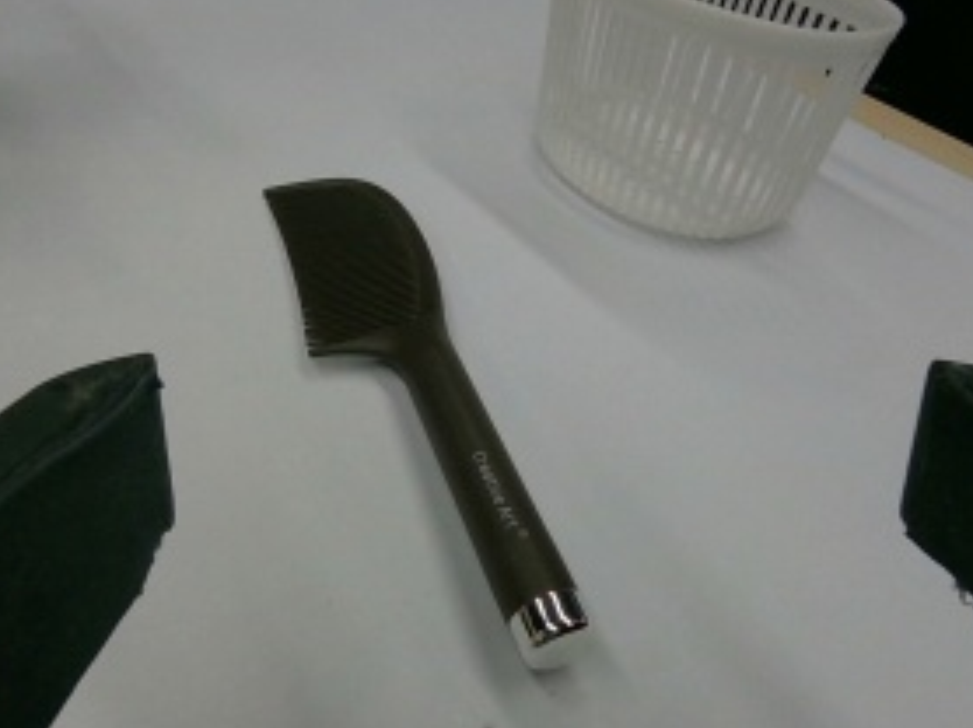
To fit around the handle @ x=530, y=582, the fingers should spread 0.7 inches.
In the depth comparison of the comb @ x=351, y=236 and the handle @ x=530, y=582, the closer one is the handle.
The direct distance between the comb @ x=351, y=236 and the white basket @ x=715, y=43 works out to 5.8 inches.
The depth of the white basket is 10.3 inches.
